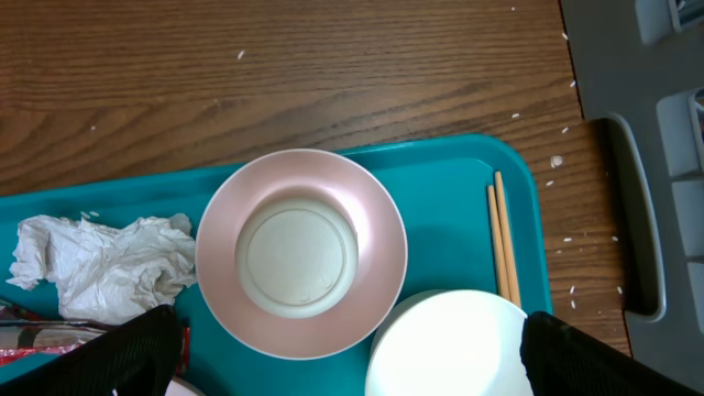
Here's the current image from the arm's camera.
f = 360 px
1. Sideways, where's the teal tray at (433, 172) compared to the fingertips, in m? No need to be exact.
Should be 0.06 metres to the right.
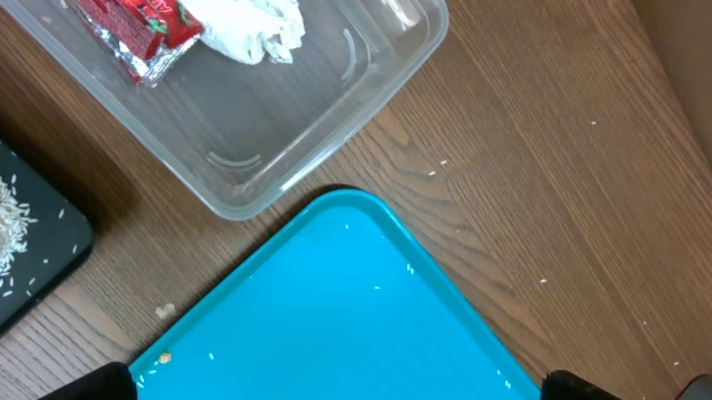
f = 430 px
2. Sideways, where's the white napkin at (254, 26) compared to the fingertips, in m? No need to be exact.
Should be 0.06 metres to the left.
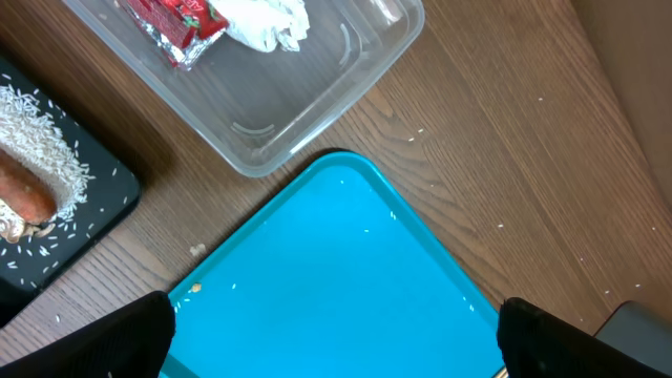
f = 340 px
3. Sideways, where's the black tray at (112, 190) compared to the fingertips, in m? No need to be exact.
Should be 0.20 metres to the left.
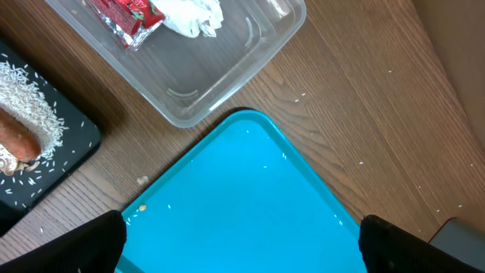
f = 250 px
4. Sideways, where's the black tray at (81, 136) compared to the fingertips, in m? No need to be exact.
Should be 0.20 metres to the left.
